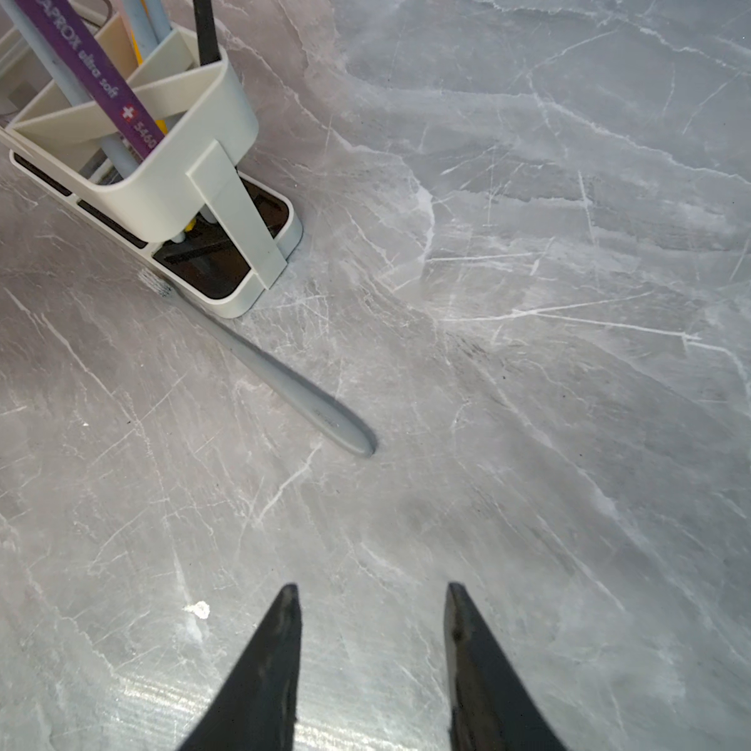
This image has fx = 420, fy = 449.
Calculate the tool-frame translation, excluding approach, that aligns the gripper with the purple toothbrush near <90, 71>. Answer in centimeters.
Left: 11 cm, up: 11 cm.
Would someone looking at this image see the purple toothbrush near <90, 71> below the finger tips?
No.
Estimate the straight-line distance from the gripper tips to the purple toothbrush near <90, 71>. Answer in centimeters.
About 20 cm.
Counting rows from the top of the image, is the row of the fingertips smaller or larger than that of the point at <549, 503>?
Larger.
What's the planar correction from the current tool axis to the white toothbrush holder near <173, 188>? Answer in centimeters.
Left: 8 cm, up: 7 cm.
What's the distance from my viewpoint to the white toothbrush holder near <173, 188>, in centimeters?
About 18 cm.
